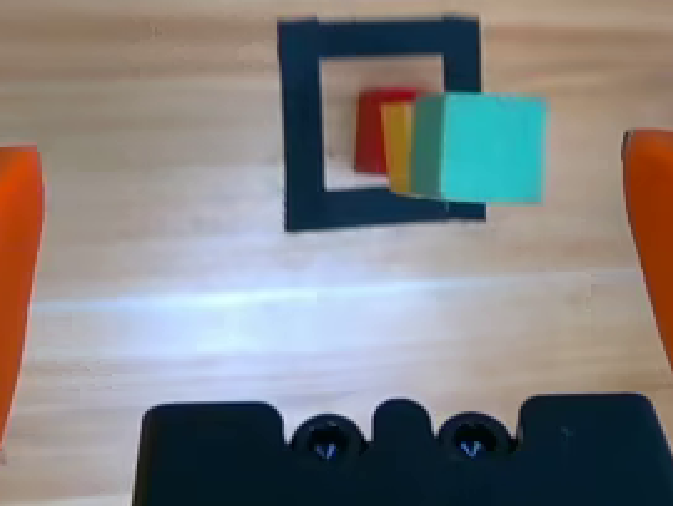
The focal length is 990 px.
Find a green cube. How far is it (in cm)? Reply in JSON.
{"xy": [479, 143], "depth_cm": 36.1}
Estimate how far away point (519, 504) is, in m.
0.07
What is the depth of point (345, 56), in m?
0.48
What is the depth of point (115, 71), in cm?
46.2
